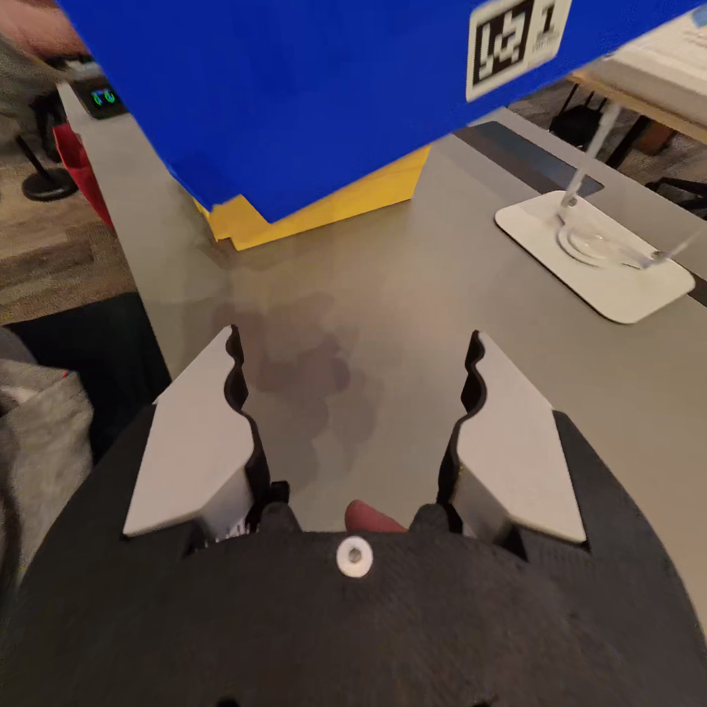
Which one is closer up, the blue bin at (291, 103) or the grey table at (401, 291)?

blue bin

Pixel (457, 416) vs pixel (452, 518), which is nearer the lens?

pixel (452, 518)

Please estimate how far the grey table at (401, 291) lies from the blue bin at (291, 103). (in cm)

24.9

